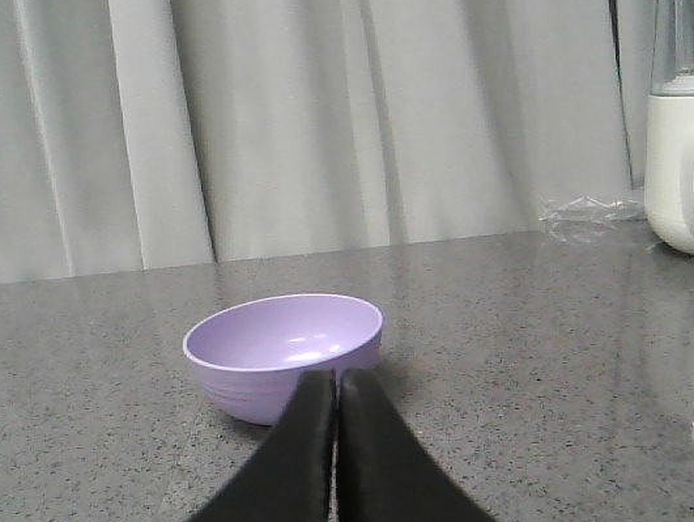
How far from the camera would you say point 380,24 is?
0.818 m

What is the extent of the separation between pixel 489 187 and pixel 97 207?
1.687ft

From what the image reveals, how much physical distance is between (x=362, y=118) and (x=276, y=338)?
1.422ft

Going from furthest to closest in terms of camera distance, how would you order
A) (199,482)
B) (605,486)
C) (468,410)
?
(468,410)
(199,482)
(605,486)

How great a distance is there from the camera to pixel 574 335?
523mm

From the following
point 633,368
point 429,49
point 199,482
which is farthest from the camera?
point 429,49

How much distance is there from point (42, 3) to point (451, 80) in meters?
0.504

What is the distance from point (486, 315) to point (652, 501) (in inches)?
10.61

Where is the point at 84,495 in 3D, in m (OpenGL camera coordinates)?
(-0.150, -0.134, -0.374)

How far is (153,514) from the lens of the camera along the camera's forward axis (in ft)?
1.147

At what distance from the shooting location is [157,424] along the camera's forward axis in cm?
44.6

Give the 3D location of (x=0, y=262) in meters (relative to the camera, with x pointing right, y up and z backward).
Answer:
(-0.460, -0.002, -0.861)

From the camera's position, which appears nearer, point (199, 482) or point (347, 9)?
point (199, 482)

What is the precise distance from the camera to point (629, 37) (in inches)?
31.56

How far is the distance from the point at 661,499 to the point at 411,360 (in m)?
0.213

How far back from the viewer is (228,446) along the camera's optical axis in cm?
40.8

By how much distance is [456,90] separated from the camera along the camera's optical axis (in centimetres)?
81.8

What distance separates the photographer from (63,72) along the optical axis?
0.799 m

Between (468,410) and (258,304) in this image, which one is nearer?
(468,410)

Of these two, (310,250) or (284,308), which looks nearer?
(284,308)

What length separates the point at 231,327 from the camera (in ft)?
1.565

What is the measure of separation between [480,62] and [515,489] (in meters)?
0.601

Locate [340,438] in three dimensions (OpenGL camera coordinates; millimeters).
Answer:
(-1, -27, -100)
